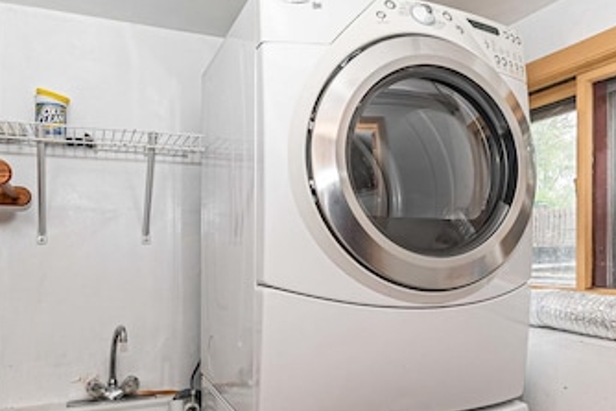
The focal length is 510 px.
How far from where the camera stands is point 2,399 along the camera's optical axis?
6.01ft

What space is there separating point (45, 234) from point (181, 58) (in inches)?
35.9

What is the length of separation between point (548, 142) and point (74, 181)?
1845 mm

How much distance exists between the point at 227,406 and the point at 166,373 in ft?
2.35

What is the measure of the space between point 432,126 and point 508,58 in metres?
0.31

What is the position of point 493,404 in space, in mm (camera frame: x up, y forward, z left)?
(-570, 1390, -528)

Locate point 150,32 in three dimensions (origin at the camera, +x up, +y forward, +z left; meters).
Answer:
(0.70, 2.21, 0.65)

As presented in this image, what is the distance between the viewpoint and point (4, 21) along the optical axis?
202 centimetres

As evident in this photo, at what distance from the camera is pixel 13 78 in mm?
2003

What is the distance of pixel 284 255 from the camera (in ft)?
3.86

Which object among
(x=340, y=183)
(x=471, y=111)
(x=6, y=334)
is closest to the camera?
(x=340, y=183)

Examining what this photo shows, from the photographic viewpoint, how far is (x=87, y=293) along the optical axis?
6.55ft

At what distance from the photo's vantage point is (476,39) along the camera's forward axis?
4.70 feet

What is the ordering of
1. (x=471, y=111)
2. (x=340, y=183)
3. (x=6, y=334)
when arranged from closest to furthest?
1. (x=340, y=183)
2. (x=471, y=111)
3. (x=6, y=334)

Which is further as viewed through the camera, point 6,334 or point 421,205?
point 6,334

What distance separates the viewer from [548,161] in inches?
77.7

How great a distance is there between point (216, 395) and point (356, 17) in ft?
3.86

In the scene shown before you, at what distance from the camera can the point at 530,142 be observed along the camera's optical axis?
1.41m

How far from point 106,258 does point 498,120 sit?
153cm

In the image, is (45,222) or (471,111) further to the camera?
(45,222)

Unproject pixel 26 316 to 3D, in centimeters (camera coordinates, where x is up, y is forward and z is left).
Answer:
(-42, 191, 106)

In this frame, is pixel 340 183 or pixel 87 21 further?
pixel 87 21

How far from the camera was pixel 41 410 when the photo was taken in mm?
1820
